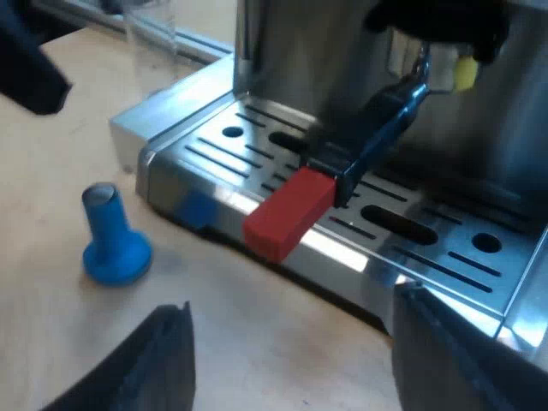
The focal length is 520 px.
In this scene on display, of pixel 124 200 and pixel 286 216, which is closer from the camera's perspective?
pixel 286 216

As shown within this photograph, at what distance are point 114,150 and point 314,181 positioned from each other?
33.7 centimetres

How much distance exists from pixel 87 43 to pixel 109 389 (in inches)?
27.71

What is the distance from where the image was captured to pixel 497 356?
84mm

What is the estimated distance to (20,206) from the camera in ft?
1.505

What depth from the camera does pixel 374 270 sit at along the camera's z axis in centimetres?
33.4

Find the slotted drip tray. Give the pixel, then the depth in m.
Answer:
(213, 141), 0.434 m

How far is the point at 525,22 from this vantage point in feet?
1.044

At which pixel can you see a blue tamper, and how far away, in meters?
(113,247), 0.383 meters

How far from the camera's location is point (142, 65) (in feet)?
1.786

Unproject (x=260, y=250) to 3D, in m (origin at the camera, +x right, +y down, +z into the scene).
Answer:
(-0.009, 0.016, 0.227)

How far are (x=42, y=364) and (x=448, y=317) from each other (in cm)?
31.9

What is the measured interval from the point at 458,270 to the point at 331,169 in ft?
0.448

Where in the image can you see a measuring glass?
[150,30]

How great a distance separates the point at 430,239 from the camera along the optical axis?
0.359m

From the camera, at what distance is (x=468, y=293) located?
0.317m

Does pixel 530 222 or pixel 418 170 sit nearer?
pixel 530 222

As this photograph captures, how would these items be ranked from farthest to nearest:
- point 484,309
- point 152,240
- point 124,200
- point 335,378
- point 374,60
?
point 124,200
point 152,240
point 374,60
point 335,378
point 484,309

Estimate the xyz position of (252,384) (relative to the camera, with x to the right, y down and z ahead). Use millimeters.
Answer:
(-19, 109, 334)

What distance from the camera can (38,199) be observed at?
0.466 metres
